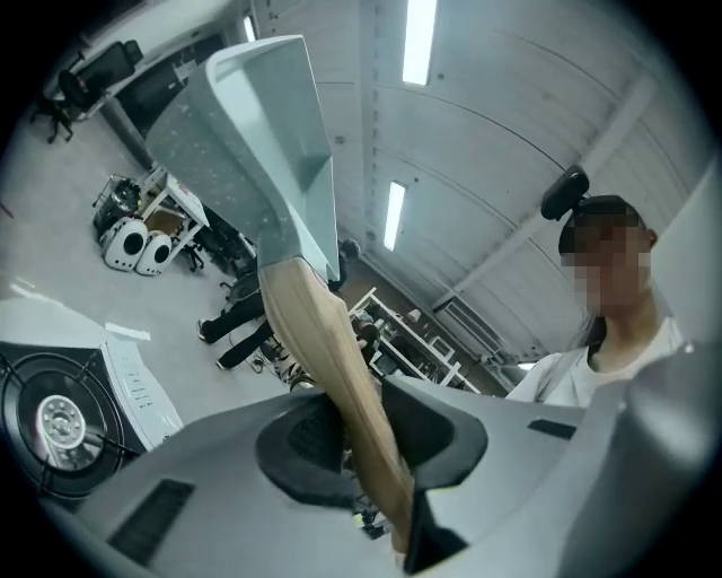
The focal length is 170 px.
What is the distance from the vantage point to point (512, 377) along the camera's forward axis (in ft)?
7.928

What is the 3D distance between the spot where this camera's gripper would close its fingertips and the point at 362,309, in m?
2.687

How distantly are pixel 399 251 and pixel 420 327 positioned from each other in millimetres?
1496

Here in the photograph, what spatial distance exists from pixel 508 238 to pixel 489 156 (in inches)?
33.19

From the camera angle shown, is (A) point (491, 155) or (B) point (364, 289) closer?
(A) point (491, 155)

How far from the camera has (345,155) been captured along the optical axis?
2.206m

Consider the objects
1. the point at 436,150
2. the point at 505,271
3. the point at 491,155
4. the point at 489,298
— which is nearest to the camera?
the point at 491,155

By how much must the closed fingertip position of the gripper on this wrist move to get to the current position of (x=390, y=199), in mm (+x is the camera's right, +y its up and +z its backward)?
(317, 1122, -1708)

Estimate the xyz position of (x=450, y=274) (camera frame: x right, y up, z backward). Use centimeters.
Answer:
(141.7, 26.7, -256.5)

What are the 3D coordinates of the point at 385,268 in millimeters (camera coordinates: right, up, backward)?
(471, 489, -3527)

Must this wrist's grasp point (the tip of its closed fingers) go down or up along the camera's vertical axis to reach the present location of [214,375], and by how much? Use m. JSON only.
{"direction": "down", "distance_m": 0.669}

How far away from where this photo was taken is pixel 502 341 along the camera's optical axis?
2.270m

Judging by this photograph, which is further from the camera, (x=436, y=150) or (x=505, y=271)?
(x=505, y=271)

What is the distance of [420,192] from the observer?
187.0cm

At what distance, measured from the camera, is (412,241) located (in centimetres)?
268.9

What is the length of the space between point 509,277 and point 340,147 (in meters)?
2.977

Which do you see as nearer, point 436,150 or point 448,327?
point 436,150

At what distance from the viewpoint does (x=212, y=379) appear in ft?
3.433

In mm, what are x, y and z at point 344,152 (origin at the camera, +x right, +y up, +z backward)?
(-277, 2124, -2183)

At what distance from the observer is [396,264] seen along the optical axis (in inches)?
138.14

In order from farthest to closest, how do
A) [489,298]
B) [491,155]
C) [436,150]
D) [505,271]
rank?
[489,298], [505,271], [436,150], [491,155]

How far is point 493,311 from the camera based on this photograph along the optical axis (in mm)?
2278

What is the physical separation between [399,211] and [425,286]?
1746 millimetres

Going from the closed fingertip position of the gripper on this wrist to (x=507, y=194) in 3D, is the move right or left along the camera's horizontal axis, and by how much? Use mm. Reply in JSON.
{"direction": "right", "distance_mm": 1280}

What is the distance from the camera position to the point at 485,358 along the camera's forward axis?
2.609 metres

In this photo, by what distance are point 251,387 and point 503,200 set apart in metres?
3.014

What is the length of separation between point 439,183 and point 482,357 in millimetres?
2967
